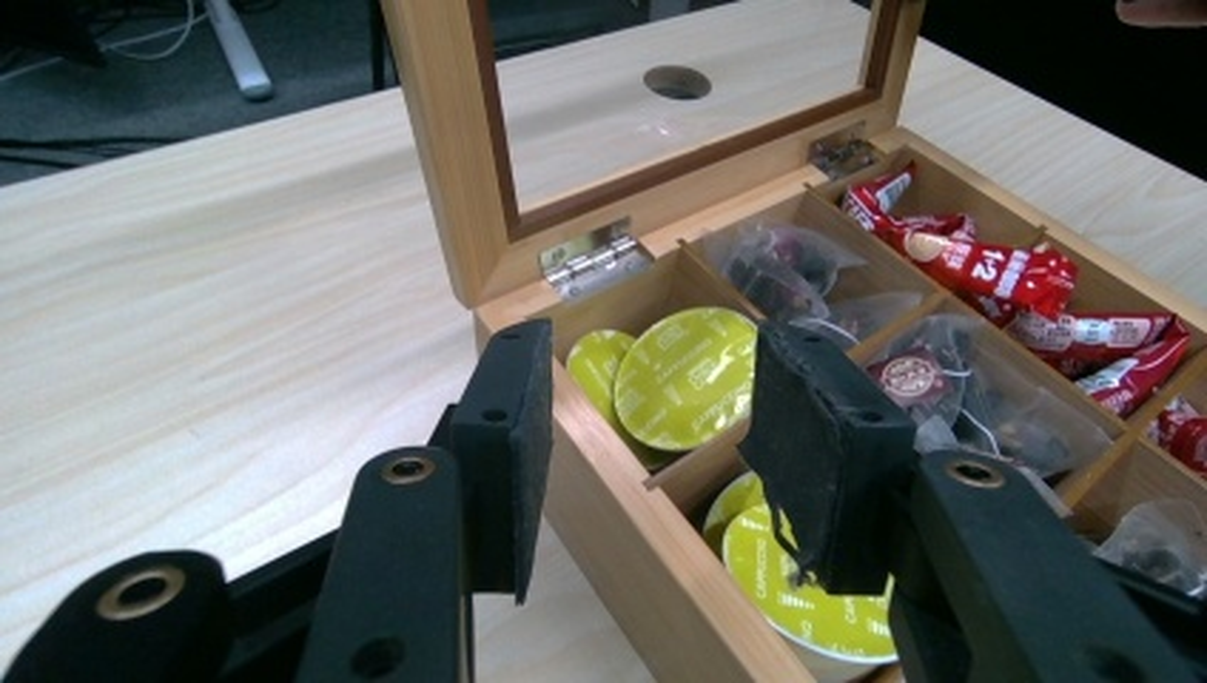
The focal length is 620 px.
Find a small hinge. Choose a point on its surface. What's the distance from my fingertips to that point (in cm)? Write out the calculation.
Where the fingertips would meet: at (656, 382), depth ≈ 11.4 cm
Small hinge: at (602, 257), depth ≈ 21.8 cm
Ahead = object depth − fingertip depth = 21.8 − 11.4 = 10.4 cm
Right of the fingertips ≈ -1.0 cm
Down from the fingertips ≈ -3.7 cm
Total distance = √(ahead² + right² + down²) = √(10.4² + (-1.0)² + (-3.7)²) = 11.1 cm
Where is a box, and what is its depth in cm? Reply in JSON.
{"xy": [556, 203], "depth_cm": 20.8}
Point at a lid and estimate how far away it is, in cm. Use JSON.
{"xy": [647, 120], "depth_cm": 41.4}
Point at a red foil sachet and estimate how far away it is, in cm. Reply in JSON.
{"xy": [1125, 382], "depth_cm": 21.3}
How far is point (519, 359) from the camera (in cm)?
9.4
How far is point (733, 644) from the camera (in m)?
0.141
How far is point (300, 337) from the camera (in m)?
0.277
